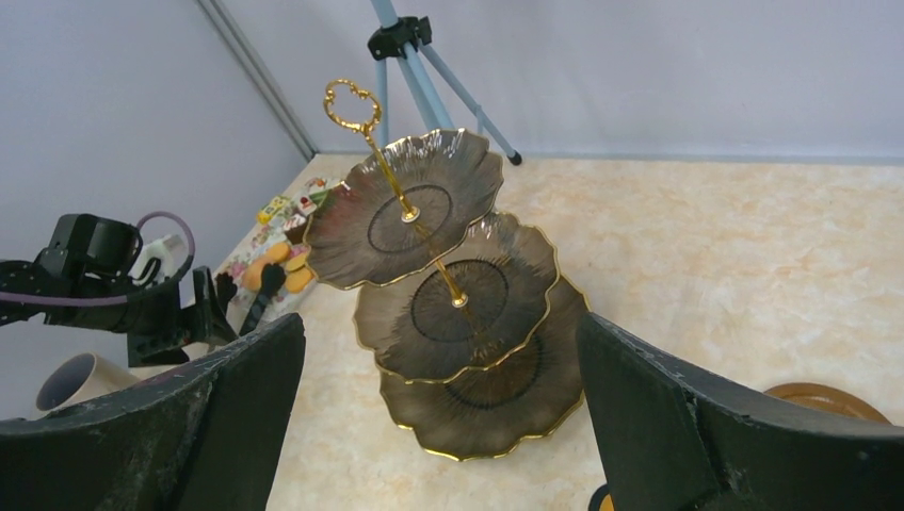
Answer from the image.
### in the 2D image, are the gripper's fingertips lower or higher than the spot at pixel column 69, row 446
The gripper's fingertips are higher in the 2D image.

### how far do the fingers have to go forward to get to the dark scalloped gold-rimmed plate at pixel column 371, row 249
I'd say 15.8 centimetres.

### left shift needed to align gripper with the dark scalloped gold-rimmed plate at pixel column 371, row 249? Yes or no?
Yes

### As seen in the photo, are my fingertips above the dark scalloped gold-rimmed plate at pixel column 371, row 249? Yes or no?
No.

